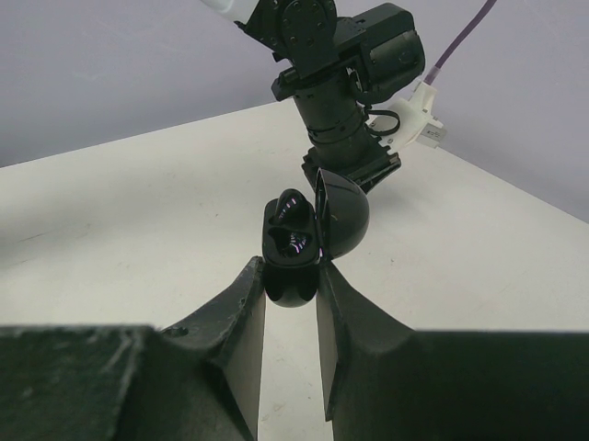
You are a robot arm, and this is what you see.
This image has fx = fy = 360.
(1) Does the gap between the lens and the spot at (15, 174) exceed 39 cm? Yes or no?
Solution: yes
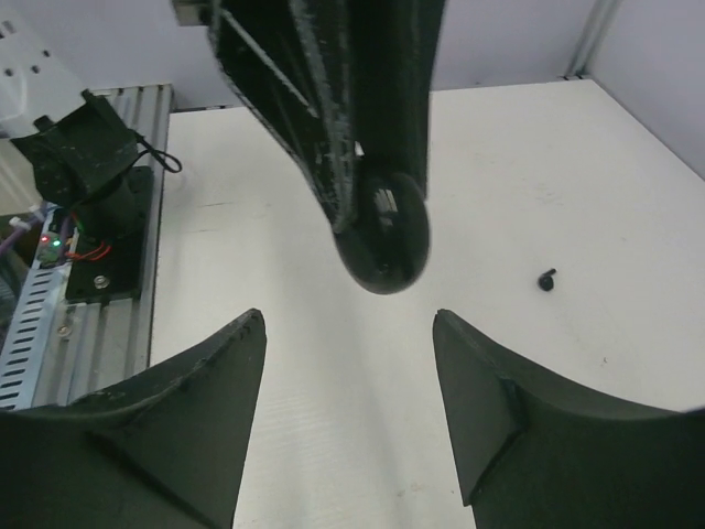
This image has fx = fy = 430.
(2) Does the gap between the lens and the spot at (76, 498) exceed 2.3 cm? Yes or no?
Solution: yes
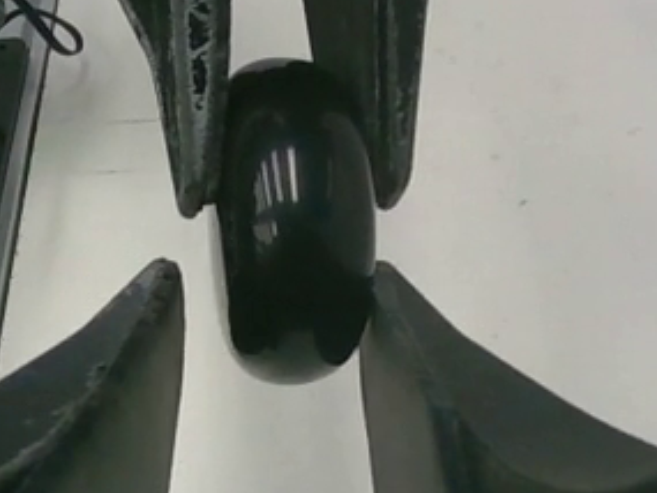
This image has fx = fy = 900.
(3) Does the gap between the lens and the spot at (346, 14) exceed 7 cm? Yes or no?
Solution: yes
